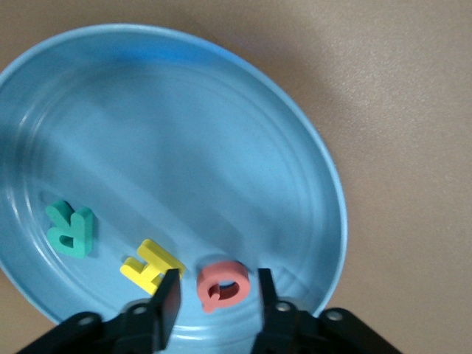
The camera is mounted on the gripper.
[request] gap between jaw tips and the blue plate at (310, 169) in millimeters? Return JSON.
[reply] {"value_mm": 83}
